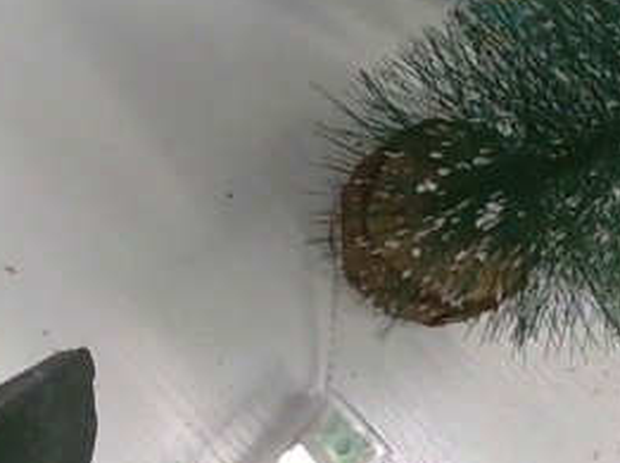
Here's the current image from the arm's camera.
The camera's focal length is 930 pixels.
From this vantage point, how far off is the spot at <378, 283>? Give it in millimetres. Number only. 341
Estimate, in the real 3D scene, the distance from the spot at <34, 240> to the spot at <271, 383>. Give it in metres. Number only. 0.093
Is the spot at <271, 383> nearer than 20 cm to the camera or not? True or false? False
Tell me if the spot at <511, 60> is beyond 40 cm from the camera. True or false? False
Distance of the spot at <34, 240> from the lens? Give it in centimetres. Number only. 30.7
